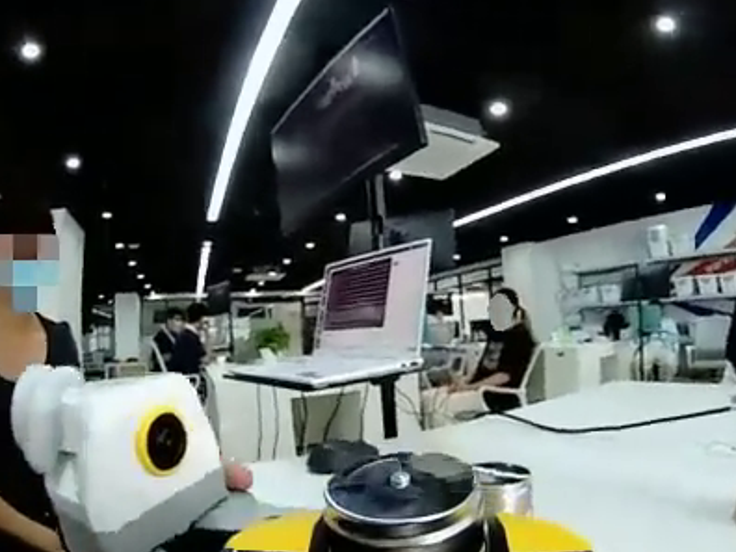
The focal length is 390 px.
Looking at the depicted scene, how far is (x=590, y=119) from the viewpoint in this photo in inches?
122.46

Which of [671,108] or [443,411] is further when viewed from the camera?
[671,108]

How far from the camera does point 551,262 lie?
5.28m

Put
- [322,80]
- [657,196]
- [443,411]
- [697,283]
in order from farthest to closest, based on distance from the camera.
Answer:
[657,196], [697,283], [443,411], [322,80]

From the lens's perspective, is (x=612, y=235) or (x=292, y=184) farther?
(x=612, y=235)

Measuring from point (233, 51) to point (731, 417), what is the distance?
307.2 cm

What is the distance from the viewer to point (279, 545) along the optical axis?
0.239 feet

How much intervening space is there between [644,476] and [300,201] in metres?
0.93

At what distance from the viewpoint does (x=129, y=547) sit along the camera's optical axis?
9.0 cm

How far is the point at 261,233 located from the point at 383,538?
5.79 meters

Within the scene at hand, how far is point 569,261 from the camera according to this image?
509.7cm

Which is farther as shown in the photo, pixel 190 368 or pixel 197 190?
pixel 197 190

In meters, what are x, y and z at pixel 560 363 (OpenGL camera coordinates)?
(1.659, -0.719, -3.042)

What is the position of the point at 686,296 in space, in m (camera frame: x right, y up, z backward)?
(3.877, -0.074, -3.662)

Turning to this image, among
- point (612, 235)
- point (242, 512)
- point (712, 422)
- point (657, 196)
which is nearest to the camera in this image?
point (242, 512)

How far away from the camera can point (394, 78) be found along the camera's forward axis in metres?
0.67

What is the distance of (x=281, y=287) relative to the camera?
219.65 inches

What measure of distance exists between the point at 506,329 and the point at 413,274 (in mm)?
1854

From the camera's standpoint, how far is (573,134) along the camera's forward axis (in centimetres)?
341.1

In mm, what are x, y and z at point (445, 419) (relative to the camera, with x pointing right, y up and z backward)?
(447, -833, -2155)

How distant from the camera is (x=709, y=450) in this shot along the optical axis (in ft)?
1.05

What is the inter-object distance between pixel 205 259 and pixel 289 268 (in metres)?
1.42

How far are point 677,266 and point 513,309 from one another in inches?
130.56
